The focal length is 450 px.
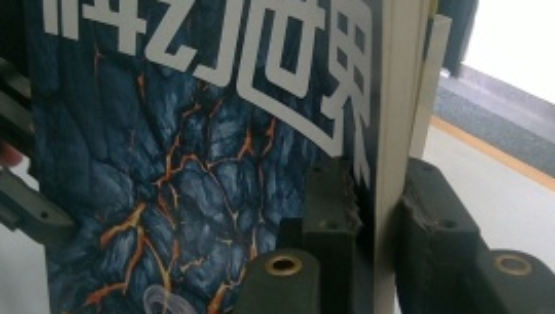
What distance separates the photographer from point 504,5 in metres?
1.681

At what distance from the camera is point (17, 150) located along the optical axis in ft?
0.801

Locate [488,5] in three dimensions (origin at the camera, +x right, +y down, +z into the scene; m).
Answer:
(0.859, -0.621, 1.741)

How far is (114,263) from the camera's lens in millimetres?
202

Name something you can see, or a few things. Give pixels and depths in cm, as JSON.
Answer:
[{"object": "cover", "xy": [204, 146], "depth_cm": 16.6}]

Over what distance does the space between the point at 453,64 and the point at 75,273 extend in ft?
6.641

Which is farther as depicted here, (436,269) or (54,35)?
(54,35)

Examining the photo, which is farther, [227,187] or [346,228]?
[227,187]

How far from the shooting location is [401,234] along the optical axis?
0.085 m

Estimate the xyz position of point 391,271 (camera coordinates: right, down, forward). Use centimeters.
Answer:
(2.4, 2.4, 8.9)

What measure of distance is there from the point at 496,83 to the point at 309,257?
6.648ft

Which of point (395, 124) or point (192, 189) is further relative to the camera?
point (192, 189)

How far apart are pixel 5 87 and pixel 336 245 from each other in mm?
213

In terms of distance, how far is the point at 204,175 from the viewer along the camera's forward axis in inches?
6.67

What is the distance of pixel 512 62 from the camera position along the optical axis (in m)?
1.745

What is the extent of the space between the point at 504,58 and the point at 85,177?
75.88 inches

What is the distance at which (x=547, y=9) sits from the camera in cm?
155.5

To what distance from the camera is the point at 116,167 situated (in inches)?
7.42
